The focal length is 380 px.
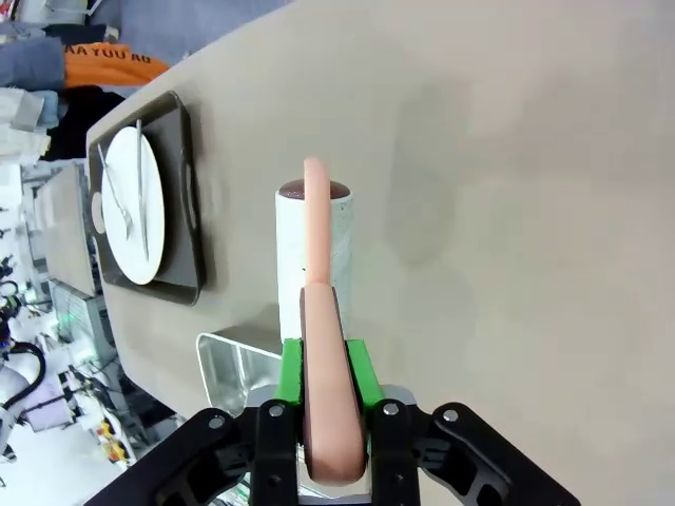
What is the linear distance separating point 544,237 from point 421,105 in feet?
0.45

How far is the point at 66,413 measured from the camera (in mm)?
2065

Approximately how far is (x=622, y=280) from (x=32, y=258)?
12.892 ft

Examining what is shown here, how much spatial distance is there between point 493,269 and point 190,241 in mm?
363

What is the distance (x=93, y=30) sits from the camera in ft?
6.07

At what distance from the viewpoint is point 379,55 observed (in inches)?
11.45

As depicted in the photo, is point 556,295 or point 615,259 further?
point 556,295

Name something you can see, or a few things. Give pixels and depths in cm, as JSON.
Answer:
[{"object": "lint roller", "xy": [314, 242], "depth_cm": 16.9}, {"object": "shiny steel pan", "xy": [237, 369], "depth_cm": 48.3}]

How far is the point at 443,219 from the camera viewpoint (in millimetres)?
292

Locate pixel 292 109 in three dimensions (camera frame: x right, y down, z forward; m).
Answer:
(-0.045, -0.148, 0.354)

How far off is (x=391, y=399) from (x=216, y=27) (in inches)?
77.99

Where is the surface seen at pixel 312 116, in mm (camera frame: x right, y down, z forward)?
(-25, -135, 342)

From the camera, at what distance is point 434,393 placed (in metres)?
0.33

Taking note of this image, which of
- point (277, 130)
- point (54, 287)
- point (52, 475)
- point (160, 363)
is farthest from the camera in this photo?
point (52, 475)

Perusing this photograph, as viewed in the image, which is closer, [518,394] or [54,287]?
[518,394]

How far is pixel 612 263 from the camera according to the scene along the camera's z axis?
0.22 metres

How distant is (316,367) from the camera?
0.12 m

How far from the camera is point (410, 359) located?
0.34m
